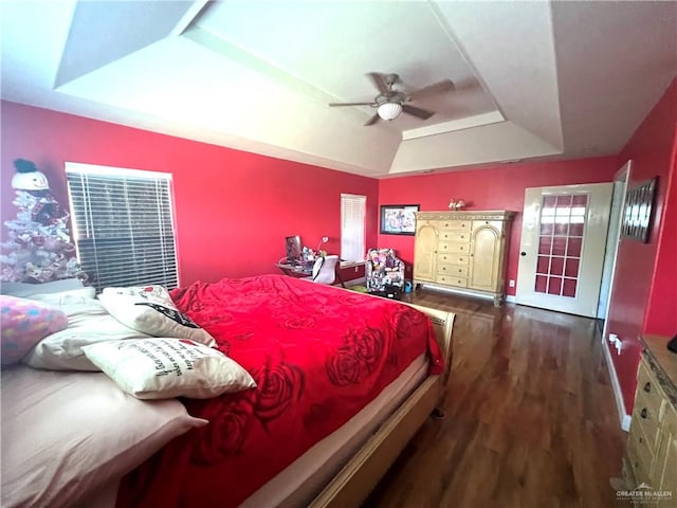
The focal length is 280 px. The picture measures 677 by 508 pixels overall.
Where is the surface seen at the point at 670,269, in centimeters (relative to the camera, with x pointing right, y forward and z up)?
(196, 165, -9)

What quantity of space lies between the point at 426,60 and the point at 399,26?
0.50 meters

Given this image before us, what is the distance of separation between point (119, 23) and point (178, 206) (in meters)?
1.67

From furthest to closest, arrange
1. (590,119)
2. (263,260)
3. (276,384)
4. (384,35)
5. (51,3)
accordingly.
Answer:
1. (263,260)
2. (590,119)
3. (384,35)
4. (51,3)
5. (276,384)

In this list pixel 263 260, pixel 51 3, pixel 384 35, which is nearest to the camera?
pixel 51 3

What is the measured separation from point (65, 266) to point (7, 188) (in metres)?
0.68

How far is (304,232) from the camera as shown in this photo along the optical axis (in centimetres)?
443

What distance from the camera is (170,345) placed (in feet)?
3.31

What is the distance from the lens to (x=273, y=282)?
263cm

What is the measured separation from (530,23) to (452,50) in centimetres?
96

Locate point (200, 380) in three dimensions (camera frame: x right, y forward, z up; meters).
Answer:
(-0.44, 0.90, -0.41)

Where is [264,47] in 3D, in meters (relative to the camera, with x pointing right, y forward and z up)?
(-0.57, 2.18, 1.61)

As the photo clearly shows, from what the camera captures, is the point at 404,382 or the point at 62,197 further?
the point at 62,197

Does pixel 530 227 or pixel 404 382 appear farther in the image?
pixel 530 227

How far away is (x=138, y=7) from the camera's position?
159 cm

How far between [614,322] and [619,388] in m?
0.85

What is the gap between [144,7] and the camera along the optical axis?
161cm

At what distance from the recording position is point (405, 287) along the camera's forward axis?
5238 mm

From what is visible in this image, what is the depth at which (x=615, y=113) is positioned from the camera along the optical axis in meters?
2.24

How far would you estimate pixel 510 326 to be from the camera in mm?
3613

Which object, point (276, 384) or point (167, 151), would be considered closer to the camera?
point (276, 384)

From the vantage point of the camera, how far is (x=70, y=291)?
1.83m

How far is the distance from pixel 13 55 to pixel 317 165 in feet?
10.6
